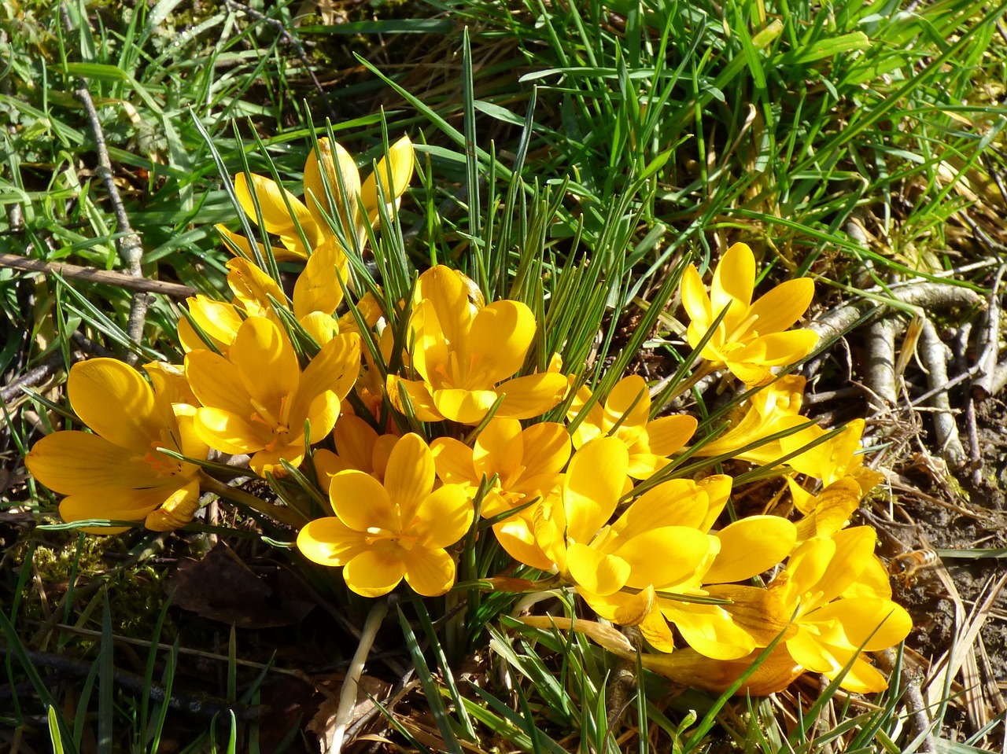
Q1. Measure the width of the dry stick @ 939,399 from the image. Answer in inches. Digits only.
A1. 0.3

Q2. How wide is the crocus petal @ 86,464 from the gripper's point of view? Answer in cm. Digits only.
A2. 1.8

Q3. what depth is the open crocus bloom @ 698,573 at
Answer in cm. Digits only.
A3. 35.7

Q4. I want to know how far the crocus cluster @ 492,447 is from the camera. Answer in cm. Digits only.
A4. 36.8

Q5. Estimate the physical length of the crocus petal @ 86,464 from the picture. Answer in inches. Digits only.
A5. 1.6

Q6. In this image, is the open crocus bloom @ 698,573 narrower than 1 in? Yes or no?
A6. no

